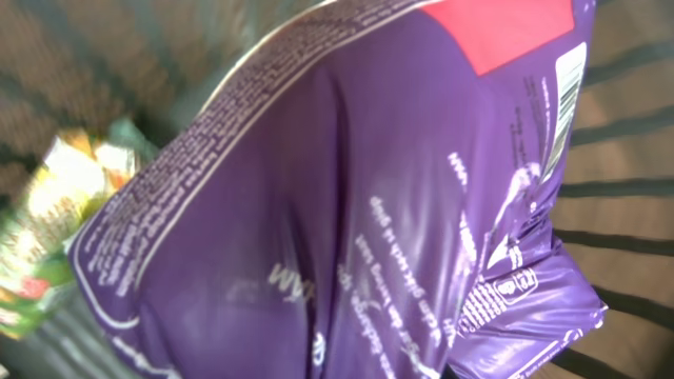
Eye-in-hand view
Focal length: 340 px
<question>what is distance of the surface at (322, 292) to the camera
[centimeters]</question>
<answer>Its depth is about 6.5 cm.</answer>
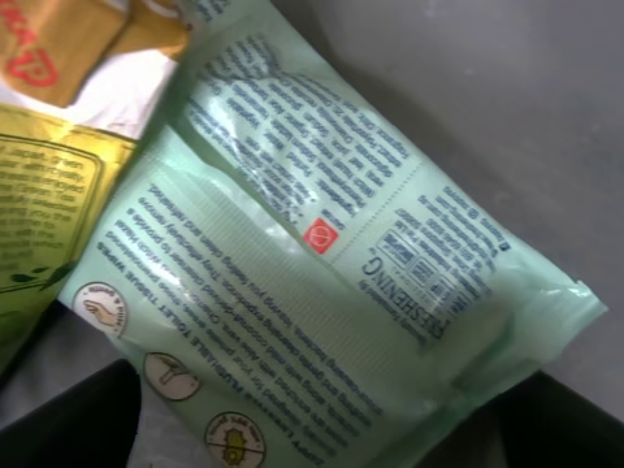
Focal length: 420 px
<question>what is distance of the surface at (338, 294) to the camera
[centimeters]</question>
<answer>Its depth is about 8.1 cm.</answer>
